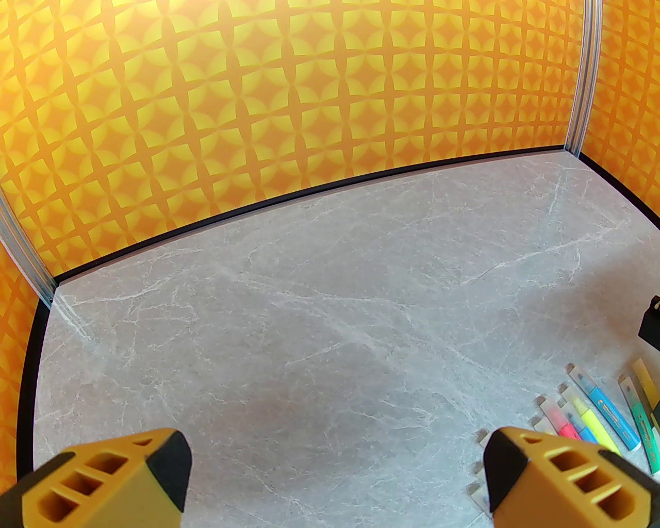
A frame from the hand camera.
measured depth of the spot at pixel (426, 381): 30.7 centimeters
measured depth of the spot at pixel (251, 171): 49.7 centimeters
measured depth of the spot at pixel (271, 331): 36.2 centimeters
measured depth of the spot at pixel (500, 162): 57.6 centimeters
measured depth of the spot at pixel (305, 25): 36.7 centimeters
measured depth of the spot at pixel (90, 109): 33.3 centimeters
